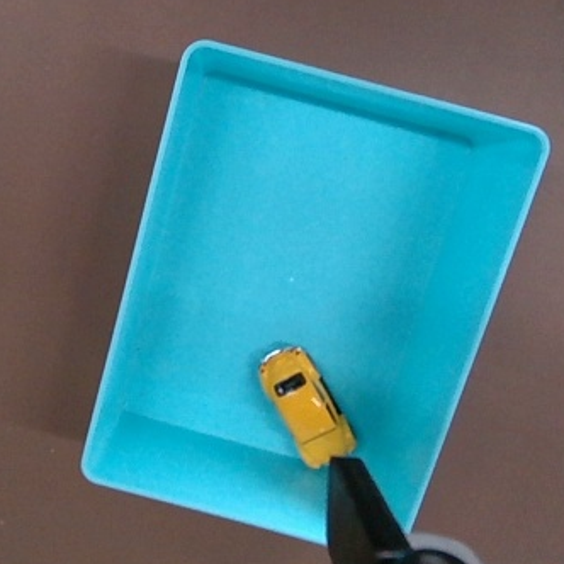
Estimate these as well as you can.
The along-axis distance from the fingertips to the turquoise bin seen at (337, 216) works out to 37.1 cm.
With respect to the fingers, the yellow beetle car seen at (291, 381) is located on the right.
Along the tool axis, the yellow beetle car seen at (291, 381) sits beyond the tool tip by 35.4 cm.
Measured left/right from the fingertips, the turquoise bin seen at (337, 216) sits 13.8 cm to the right.
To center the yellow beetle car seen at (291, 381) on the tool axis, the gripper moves 10.0 cm to the right and 10.2 cm down.
